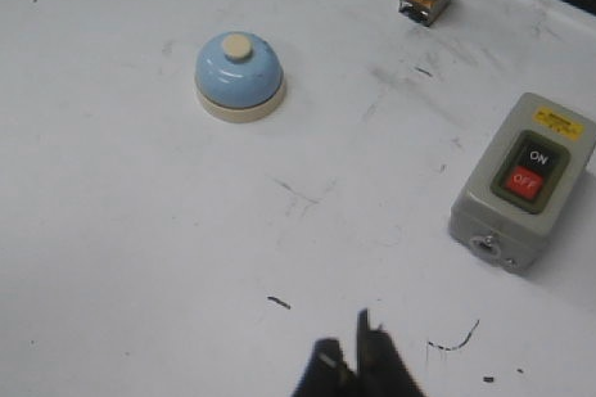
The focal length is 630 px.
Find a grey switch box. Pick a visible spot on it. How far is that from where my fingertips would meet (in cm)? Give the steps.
Where the fingertips would meet: at (359, 386), depth ~ 11.7 cm
Grey switch box: at (508, 208), depth ~ 36.1 cm
Forward = object depth - fingertip depth = 36.1 - 11.7 = 24.4 cm
Right of the fingertips ~ 9.1 cm
Down from the fingertips ~ -3.4 cm
Straight-line distance = sqrt(forward**2 + right**2 + down**2) = sqrt(24.4**2 + 9.1**2 + (-3.4)**2) = 26.3 cm
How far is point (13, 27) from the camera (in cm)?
46.4
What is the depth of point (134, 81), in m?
0.45
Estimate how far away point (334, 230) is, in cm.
40.4
